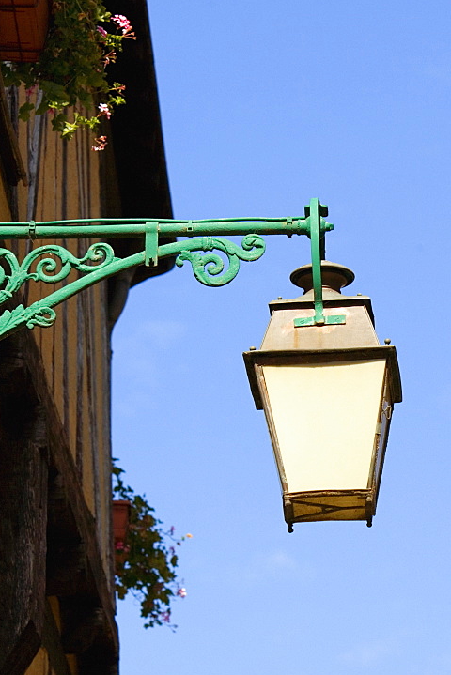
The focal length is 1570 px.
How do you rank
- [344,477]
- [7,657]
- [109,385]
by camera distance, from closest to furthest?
[344,477] < [7,657] < [109,385]

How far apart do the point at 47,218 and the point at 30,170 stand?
0.51 m

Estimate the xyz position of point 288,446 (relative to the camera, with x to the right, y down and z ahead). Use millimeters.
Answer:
(126, 217, 3128)

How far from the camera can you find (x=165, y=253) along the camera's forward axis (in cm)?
320

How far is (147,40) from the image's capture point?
360 inches

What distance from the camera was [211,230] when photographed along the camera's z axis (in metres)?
3.26

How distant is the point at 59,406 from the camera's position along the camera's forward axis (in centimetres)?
651

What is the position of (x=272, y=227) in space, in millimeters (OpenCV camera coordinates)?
(100, -231, 3310)

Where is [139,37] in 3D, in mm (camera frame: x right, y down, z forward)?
(-498, -1741, 9115)

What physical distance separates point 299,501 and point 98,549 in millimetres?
3843

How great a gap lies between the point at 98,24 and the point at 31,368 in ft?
4.87

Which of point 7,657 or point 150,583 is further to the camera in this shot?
point 150,583

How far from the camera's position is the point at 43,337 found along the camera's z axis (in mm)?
6116

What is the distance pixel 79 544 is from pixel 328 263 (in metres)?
3.16

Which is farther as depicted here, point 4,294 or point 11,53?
point 11,53

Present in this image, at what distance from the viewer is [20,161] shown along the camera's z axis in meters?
5.41

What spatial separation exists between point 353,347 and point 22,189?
2.82 metres

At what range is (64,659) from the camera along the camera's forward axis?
699cm

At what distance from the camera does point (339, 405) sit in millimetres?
3162

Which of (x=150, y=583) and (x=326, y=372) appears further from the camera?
(x=150, y=583)

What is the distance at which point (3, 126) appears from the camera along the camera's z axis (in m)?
5.20

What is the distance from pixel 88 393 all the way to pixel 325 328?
4.53m

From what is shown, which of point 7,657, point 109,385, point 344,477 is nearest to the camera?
point 344,477
